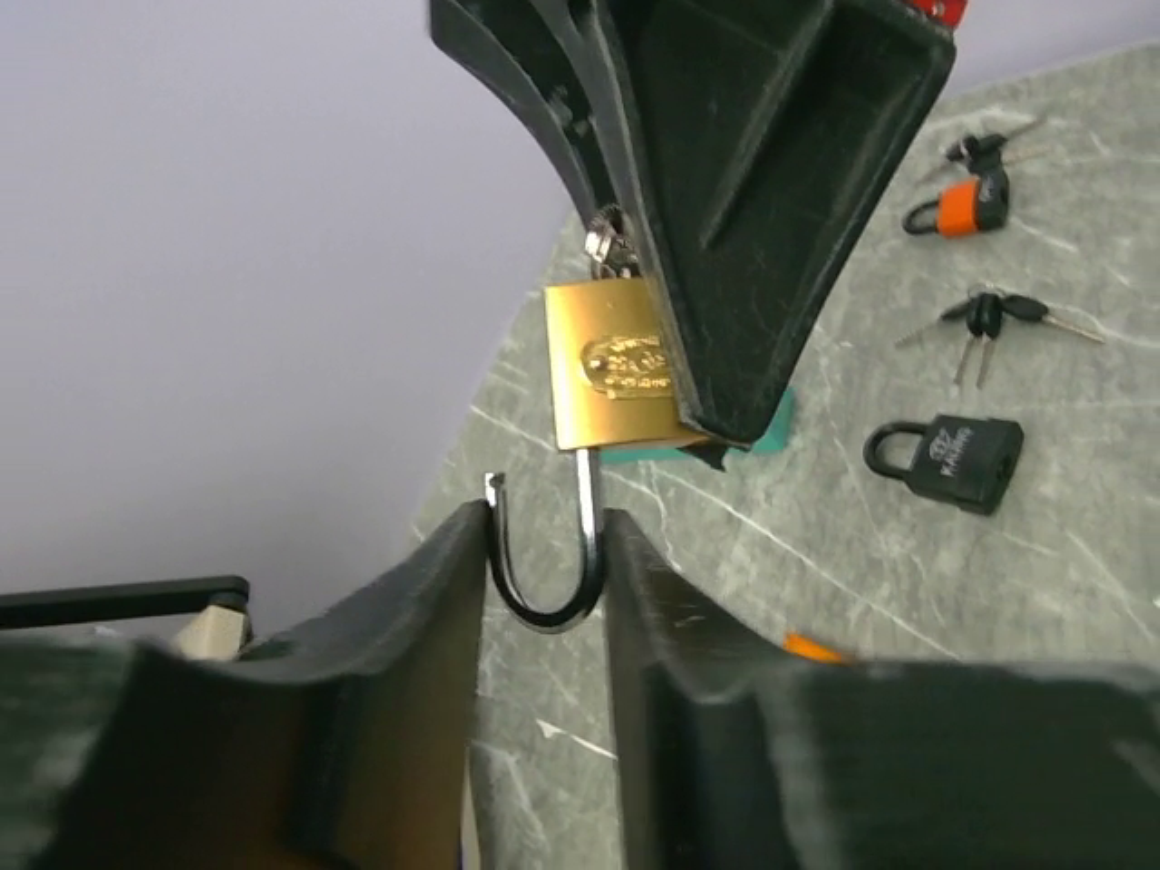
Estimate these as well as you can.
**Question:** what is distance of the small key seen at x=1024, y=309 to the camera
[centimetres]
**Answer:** The small key seen at x=1024, y=309 is at a depth of 45.3 centimetres.

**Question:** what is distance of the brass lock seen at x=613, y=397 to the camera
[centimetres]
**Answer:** The brass lock seen at x=613, y=397 is at a depth of 12.9 centimetres.

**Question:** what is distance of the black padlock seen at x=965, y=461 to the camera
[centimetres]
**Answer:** The black padlock seen at x=965, y=461 is at a depth of 41.1 centimetres.

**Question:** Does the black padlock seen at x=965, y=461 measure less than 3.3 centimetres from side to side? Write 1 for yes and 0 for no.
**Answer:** 0

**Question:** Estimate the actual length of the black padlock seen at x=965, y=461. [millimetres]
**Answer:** At its longest, the black padlock seen at x=965, y=461 measures roughly 88 millimetres.

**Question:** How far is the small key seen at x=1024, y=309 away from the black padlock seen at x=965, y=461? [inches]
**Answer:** Going straight from the small key seen at x=1024, y=309 to the black padlock seen at x=965, y=461 covers 4.8 inches.

